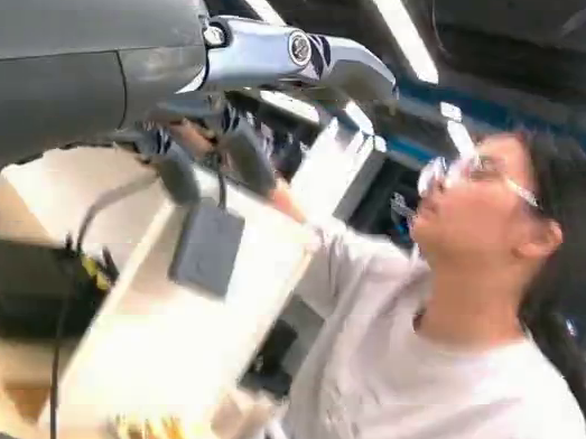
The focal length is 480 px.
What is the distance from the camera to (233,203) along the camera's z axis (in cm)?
42.0

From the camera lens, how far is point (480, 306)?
518mm

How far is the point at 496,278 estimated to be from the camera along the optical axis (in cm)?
50.7

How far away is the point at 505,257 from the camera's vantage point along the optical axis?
0.499 metres
